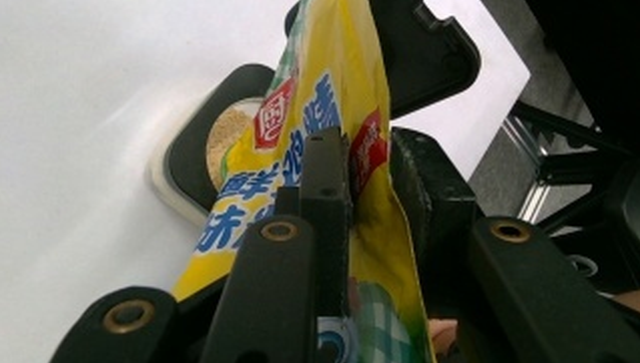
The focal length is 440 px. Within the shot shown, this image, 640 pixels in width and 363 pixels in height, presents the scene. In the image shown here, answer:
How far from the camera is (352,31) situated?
0.331ft

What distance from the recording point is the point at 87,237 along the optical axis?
0.243 meters

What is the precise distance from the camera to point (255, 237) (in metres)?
0.072

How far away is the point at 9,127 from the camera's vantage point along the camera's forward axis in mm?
226

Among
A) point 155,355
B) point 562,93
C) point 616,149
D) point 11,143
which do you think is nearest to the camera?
point 155,355

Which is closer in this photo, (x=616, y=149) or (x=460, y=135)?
(x=460, y=135)

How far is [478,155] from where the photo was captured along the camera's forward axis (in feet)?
1.285

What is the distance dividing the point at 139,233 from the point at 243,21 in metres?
0.153

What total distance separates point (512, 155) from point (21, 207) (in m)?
1.447

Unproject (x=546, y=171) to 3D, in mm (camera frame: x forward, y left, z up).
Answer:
(1482, -778, 35)

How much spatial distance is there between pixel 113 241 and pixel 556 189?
1603mm

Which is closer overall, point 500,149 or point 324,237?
point 324,237

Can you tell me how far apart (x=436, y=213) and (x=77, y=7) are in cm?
25.2

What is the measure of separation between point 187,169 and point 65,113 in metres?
0.101

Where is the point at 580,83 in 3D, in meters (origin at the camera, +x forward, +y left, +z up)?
(1.341, -0.821, 0.310)

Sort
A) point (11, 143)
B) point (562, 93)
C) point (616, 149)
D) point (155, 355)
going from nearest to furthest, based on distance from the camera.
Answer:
1. point (155, 355)
2. point (11, 143)
3. point (616, 149)
4. point (562, 93)

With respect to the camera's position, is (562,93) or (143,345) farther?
(562,93)

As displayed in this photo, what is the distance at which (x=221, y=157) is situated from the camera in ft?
0.643

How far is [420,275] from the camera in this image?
83mm

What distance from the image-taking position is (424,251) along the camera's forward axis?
81mm

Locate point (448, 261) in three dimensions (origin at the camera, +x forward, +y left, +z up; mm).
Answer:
(82, -24, -15)

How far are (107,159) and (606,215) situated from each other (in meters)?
0.384

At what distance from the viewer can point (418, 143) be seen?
10.0cm
